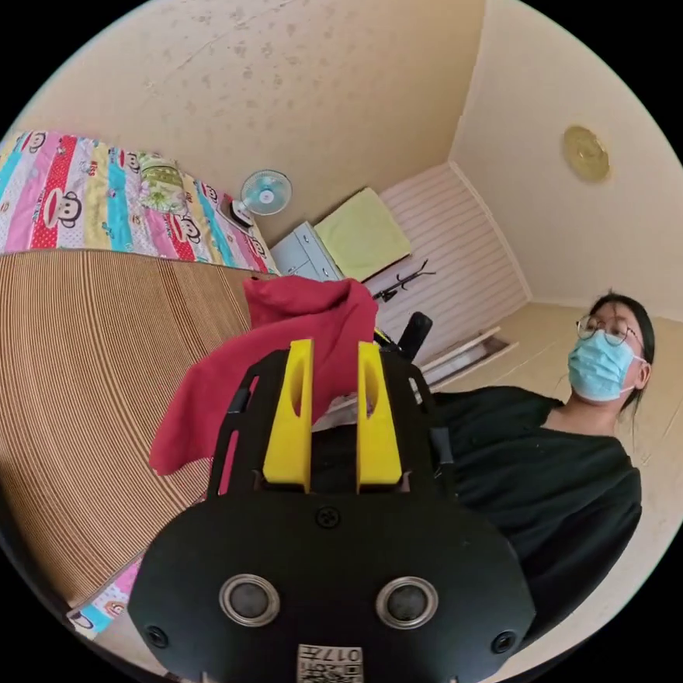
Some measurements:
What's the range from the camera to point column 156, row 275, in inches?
23.3
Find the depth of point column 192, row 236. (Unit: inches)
34.5
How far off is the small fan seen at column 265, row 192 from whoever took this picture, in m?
1.262
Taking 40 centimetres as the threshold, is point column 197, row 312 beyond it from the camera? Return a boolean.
true
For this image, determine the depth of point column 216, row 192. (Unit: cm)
126.0
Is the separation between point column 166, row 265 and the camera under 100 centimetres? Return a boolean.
true
